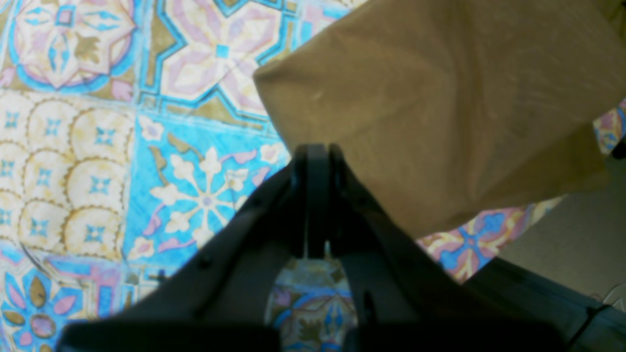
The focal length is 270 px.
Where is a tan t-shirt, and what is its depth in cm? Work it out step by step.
Location: (440, 108)
Endpoints: (271, 118), (595, 118)
Size in the image = 595 - 271 = 324 px
Real size: about 22.1 cm
Depth = focal length * real size / size in the image = 270 * 22.1 / 324 = 18.4 cm
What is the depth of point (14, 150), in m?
0.146
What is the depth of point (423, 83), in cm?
16.6
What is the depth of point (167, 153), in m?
0.158
